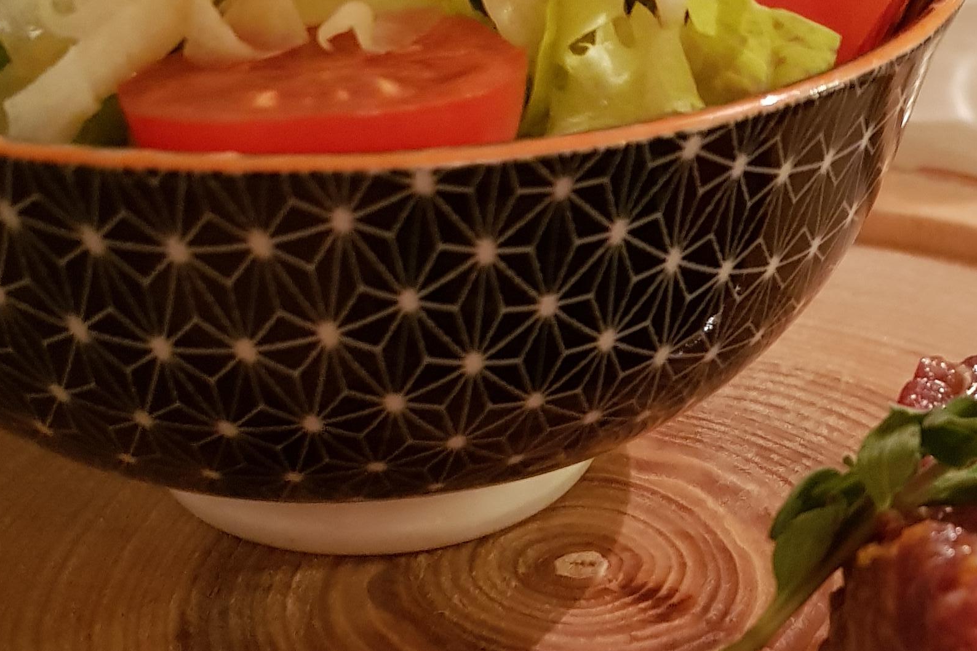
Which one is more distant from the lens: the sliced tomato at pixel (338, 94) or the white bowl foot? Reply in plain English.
Of the sliced tomato at pixel (338, 94) and the white bowl foot, the one sitting further away is the white bowl foot.
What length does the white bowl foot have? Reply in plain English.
The longest visible dimension of the white bowl foot is 0.054 m.
